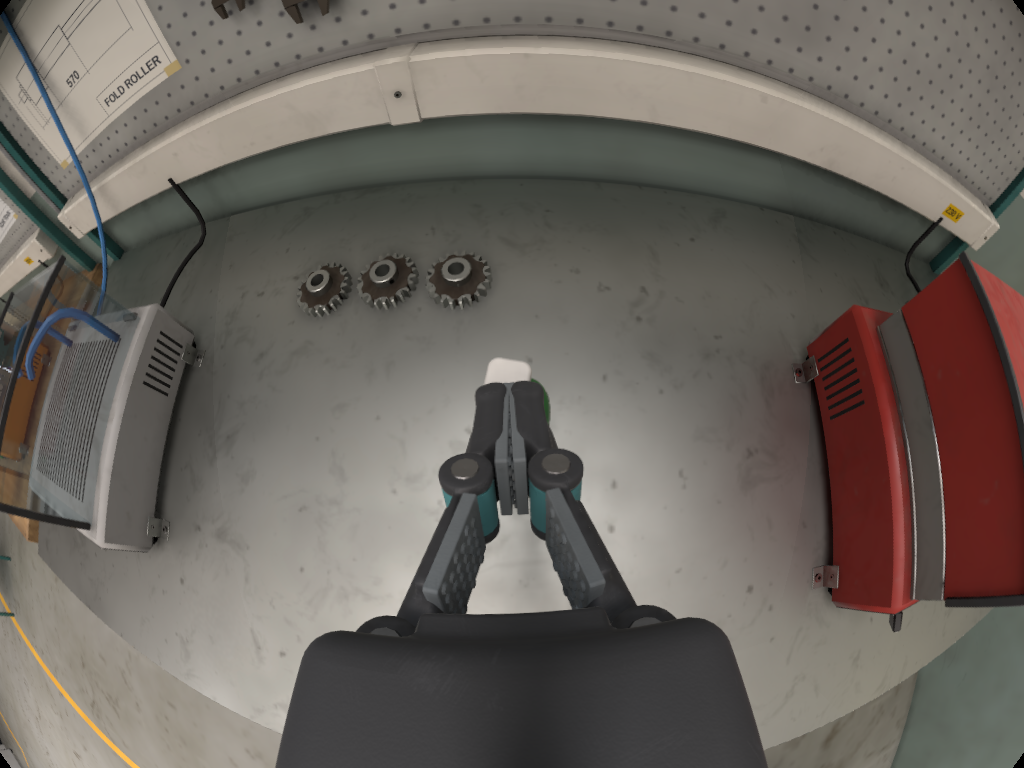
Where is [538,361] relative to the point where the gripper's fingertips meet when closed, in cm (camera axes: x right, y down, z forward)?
(2.6, -3.8, 23.3)

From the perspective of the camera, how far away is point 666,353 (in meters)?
0.367

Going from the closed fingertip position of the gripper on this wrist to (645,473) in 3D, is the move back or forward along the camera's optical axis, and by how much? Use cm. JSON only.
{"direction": "forward", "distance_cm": 18.9}

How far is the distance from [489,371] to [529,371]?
0.77 inches

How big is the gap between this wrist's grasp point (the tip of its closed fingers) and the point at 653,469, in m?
0.239

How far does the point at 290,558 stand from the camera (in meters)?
0.303

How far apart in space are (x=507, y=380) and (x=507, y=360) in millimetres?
11

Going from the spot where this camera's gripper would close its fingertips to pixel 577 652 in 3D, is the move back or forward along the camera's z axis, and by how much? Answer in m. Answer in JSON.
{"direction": "back", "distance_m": 0.091}

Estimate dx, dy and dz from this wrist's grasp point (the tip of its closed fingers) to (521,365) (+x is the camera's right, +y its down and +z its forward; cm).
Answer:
(0.5, -2.5, 5.2)

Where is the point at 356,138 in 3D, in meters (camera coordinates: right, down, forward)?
(-0.206, -0.325, 0.401)

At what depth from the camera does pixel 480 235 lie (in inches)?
16.93

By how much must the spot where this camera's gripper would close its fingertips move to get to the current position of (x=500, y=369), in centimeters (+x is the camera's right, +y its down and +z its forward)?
(-0.5, -2.4, 5.1)

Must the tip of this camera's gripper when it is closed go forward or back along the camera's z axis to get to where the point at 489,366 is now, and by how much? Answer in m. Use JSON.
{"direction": "forward", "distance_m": 0.053}

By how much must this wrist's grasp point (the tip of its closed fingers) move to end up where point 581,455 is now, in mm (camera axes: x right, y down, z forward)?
(63, 48, 198)

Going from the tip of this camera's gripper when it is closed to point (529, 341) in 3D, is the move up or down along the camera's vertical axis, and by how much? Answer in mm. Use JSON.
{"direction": "up", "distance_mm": 59}

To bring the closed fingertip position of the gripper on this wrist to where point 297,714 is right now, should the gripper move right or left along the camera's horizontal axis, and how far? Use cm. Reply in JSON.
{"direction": "left", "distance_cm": 3.1}

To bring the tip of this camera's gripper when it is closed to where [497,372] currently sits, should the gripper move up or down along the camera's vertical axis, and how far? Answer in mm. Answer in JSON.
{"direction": "up", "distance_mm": 22}

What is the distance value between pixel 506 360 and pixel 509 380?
0.036ft

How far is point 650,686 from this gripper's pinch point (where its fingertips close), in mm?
102

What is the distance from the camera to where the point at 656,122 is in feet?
1.034
